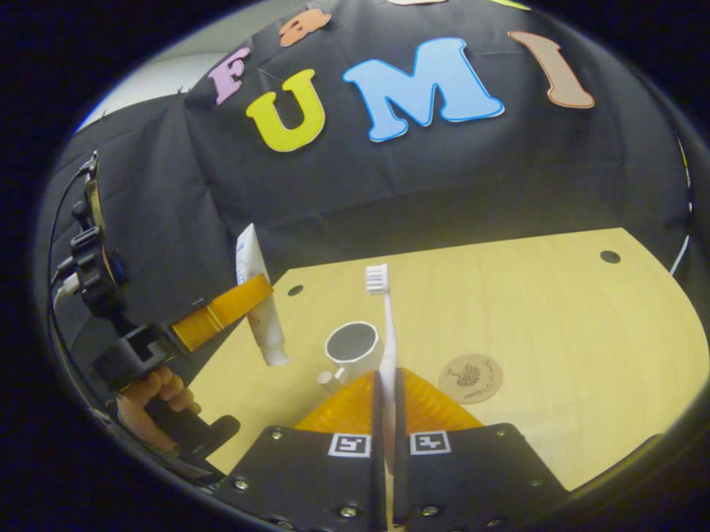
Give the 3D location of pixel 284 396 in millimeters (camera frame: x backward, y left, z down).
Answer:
(-347, 134, 257)

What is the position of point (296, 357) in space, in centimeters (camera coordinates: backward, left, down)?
(-42.6, 11.9, 20.3)

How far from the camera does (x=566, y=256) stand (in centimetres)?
37.1

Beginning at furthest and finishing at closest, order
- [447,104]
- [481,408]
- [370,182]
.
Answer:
1. [370,182]
2. [447,104]
3. [481,408]

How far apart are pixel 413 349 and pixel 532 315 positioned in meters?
0.214

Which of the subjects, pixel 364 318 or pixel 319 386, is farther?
pixel 364 318

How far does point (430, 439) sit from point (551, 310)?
37.9cm

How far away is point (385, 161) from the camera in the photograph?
1.862ft

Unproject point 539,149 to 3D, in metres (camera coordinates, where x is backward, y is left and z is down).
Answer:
(-0.338, -0.388, -0.300)

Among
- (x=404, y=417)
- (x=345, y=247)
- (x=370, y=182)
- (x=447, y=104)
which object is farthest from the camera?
(x=345, y=247)

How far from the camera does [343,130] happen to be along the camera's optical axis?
0.560m

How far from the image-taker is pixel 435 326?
381 millimetres

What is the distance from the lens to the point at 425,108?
0.422 m

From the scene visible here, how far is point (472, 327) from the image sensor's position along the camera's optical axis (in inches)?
13.56

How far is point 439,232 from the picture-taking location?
61.8 centimetres

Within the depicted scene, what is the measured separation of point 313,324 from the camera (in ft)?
1.678

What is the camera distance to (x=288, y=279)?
795mm

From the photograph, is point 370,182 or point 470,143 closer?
point 470,143

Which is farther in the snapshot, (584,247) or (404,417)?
(584,247)

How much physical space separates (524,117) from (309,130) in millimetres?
581

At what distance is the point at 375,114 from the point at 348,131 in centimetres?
9.5

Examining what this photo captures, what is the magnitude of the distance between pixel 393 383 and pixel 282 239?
862 millimetres

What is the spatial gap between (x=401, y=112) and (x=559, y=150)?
38.7 centimetres
